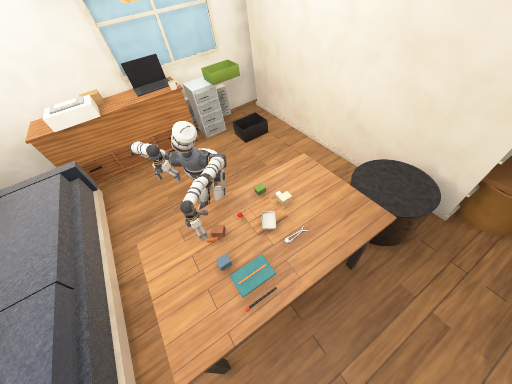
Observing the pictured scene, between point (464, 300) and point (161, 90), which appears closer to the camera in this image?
point (464, 300)

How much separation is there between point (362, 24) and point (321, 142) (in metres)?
1.429

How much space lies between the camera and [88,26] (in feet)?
8.233

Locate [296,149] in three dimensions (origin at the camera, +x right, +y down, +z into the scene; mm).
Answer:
(595, -625, 3109)

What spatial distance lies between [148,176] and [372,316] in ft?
10.173

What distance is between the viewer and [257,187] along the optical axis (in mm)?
1552

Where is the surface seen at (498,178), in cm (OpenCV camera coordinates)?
(198.8, -11.1, 173.4)

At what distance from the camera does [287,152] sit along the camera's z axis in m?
3.086

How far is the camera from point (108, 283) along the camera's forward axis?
187.5 centimetres

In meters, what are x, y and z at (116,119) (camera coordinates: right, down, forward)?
(-1.788, -0.929, 2.711)

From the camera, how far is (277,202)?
59.01 inches

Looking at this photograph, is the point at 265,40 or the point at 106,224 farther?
the point at 265,40

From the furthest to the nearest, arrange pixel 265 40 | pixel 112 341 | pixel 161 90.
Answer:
pixel 265 40 > pixel 161 90 > pixel 112 341

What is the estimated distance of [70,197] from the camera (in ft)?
7.486

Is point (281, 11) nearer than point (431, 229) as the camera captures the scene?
No

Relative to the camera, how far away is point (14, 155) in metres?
2.824

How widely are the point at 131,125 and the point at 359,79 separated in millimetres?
2829

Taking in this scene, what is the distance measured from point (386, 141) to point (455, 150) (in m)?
0.586

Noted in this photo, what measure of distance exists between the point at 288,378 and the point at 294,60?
3.311 meters

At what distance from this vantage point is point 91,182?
2656mm

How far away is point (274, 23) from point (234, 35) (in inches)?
37.00

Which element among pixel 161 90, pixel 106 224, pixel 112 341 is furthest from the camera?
pixel 161 90

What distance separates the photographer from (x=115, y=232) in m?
2.471
